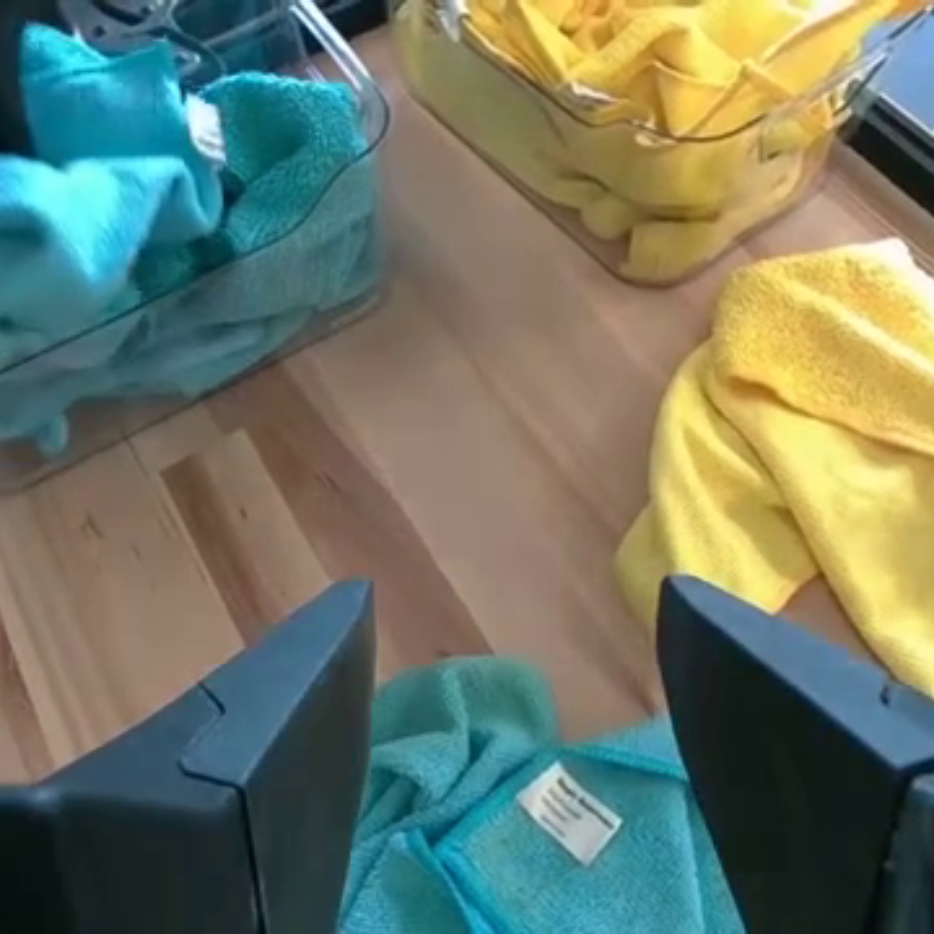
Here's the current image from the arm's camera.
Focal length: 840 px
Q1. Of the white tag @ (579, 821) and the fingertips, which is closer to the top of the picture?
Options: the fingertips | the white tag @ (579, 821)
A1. the fingertips

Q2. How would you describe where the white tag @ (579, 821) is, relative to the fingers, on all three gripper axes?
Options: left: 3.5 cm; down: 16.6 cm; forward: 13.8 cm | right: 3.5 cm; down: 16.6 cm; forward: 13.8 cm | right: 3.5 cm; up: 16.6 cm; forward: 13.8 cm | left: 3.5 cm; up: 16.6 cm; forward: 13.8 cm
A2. right: 3.5 cm; down: 16.6 cm; forward: 13.8 cm

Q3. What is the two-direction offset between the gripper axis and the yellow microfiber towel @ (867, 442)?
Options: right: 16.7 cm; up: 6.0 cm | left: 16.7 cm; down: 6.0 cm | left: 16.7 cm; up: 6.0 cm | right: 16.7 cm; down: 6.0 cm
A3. right: 16.7 cm; down: 6.0 cm

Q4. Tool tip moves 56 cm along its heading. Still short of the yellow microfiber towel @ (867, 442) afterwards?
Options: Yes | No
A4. No

